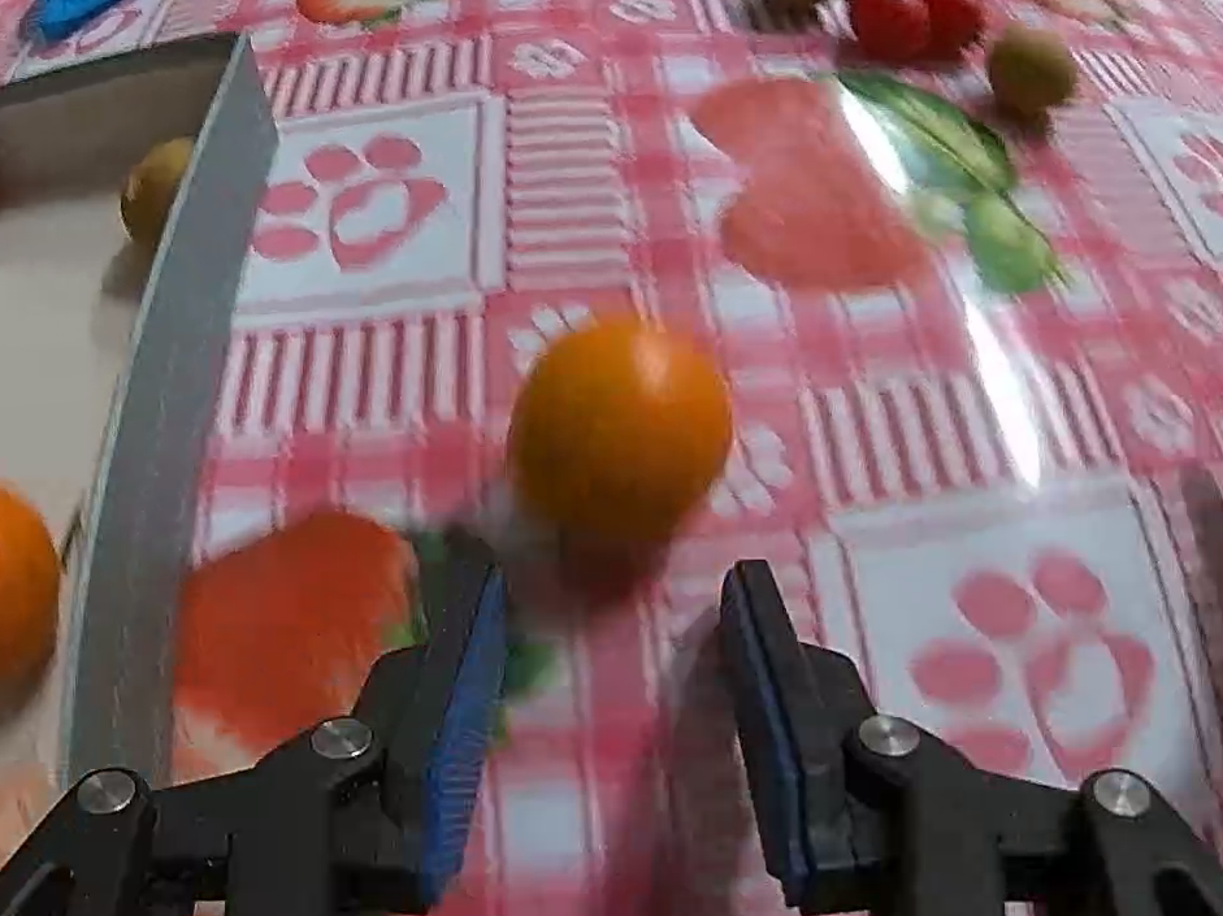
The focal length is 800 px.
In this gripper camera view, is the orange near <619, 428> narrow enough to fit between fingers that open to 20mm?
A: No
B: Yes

A

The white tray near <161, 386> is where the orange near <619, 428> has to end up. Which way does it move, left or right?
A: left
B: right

A

